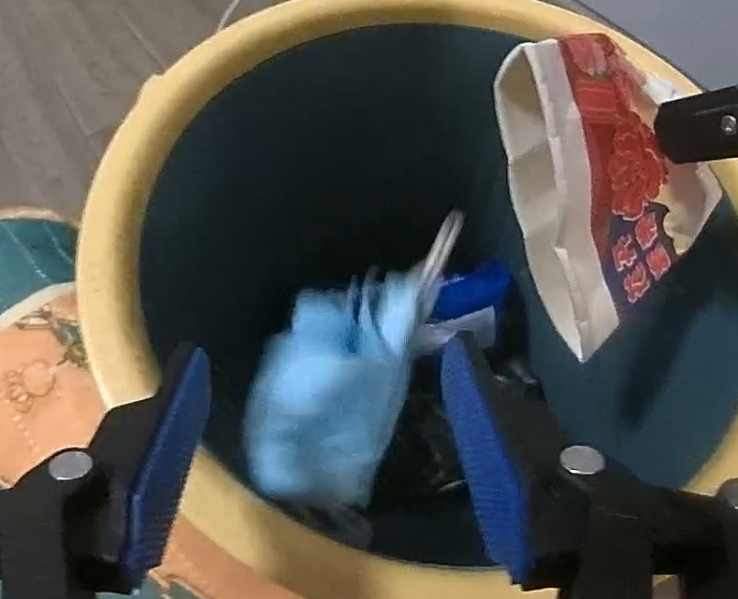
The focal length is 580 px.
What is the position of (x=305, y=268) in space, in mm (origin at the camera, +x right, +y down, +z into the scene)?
(-38, -18, 342)

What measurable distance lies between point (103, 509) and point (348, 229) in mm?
275

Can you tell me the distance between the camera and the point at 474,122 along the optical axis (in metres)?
0.290

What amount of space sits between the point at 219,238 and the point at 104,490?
0.608 ft

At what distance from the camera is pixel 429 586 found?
4.82 inches

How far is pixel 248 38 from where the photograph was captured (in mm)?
217

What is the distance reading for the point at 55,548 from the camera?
0.059 meters

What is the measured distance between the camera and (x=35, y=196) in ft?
1.641

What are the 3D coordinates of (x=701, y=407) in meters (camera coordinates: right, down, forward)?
(0.122, 0.044, 0.184)

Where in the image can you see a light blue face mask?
(328,394)

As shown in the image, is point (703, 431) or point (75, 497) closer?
point (75, 497)

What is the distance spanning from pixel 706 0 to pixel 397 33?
386 millimetres

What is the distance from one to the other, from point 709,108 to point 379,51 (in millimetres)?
166

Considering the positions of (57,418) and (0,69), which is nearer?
(57,418)

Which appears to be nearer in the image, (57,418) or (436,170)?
(57,418)

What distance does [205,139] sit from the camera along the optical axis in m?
0.213

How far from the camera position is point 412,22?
0.243 meters

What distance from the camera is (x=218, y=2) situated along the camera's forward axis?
65.0cm
